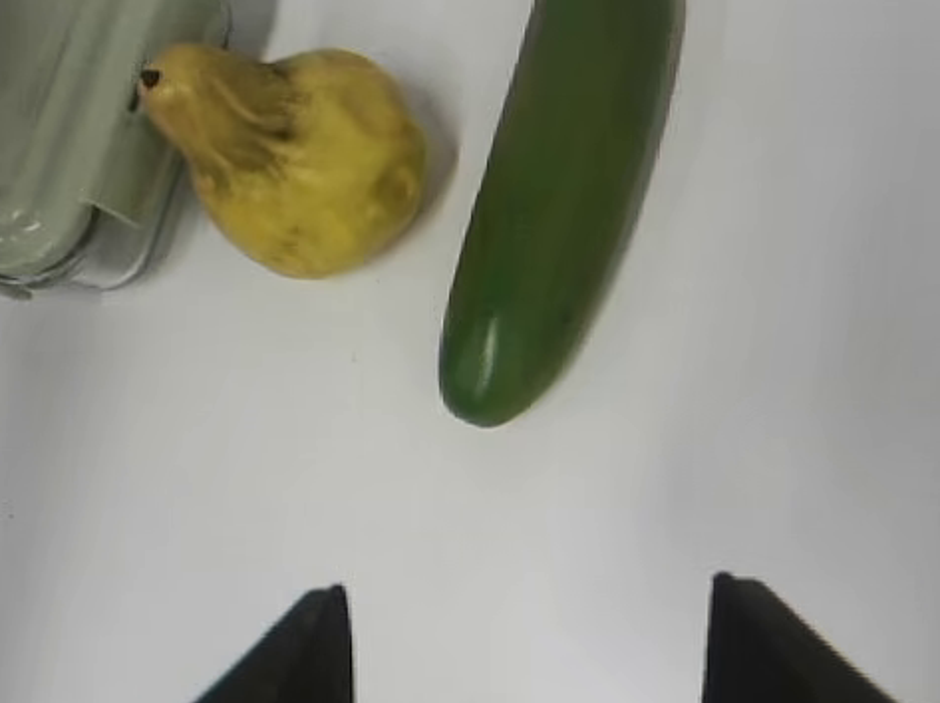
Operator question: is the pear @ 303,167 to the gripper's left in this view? yep
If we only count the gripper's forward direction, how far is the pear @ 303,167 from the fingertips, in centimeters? 20.0 centimeters
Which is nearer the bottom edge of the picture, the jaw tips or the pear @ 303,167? the jaw tips
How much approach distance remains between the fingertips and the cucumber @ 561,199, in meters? 0.196 meters
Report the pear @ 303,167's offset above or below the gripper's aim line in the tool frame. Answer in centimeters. 2.7 centimeters up
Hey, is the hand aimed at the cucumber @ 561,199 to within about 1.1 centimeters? nope
